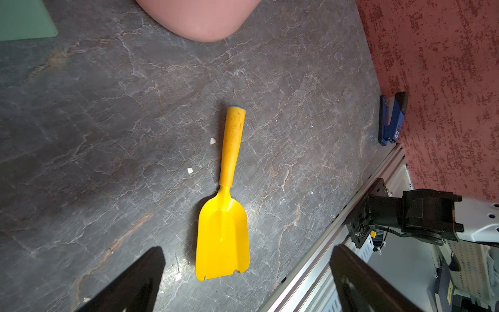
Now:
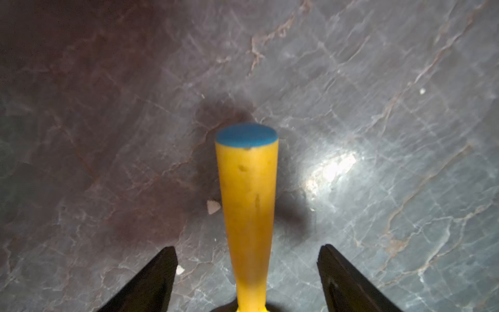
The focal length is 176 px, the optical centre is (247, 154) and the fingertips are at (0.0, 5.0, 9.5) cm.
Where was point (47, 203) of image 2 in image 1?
[130, 118]
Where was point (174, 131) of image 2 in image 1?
[204, 107]
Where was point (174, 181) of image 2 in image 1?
[199, 126]
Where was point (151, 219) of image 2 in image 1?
[184, 140]
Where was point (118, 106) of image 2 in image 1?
[185, 90]
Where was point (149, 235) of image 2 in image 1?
[180, 148]
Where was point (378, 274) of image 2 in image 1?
[270, 185]
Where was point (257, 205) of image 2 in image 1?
[240, 127]
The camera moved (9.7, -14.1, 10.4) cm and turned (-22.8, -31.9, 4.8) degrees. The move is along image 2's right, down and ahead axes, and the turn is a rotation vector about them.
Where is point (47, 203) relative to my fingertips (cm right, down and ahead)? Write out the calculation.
In image 1: (130, 118)
Lens distortion: small
With the camera's turn undone = (130, 118) rotated by (22.8, 31.9, -4.8) degrees = (230, 55)
Disparity in x = 230 - 47 = 183 px
Pixels from centre = 230 - 247 = -17 px
Depth = (focal length × move right - pixels from centre × move ahead) / disparity = (176 × 9.7 - (-17) × 10.4) / 183 = (1707.2 - (-176.8)) / 183 = 1884 / 183 = 10.3 cm
Right of the camera ≈ -11.8 cm
Down from the camera ≈ 2.7 cm
From the fingertips = (right, down, depth) - fingertips = (-11.8, 2.7, 10.3) - (0.0, 5.0, 9.5) = (-11.8, -2.3, 0.8) cm
Between the fingers? no
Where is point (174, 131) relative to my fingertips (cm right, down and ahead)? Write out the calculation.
In image 1: (204, 107)
Lens distortion: small
With the camera's turn undone = (204, 107) rotated by (22.8, 31.9, -4.8) degrees = (299, 15)
Disparity in x = 299 - 174 = 125 px
Pixels from centre = 299 - 247 = 52 px
Depth = (focal length × move right - pixels from centre × move ahead) / disparity = (176 × 9.7 - 52 × 10.4) / 125 = (1707.2 - 540.8) / 125 = 1166.4 / 125 = 9.3 cm
Right of the camera = (x - centre x) × depth / focal length = (174 - 247) × 9.3 / 176 = -3.9 cm
Down from the camera = (y - centre y) × depth / focal length = (131 - 154) × 9.3 / 176 = -1.2 cm
From the fingertips = (right, down, depth) - fingertips = (-3.9, -1.2, 9.3) - (0.0, 5.0, 9.5) = (-3.9, -6.2, -0.2) cm
Between the fingers? no
